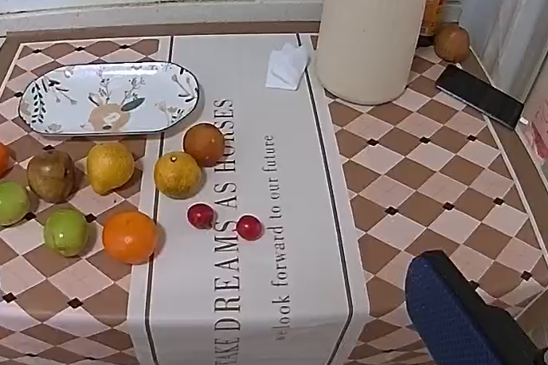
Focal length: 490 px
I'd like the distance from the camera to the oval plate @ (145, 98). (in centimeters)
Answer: 75.0 centimeters.
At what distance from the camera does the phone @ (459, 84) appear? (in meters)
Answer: 0.745 meters.
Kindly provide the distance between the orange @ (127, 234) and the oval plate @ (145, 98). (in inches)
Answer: 10.3 inches.
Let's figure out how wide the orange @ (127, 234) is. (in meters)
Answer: 0.063 meters.
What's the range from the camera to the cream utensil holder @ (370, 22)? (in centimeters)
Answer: 63.5 centimeters.
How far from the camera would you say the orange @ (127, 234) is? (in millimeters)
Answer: 542 millimeters.
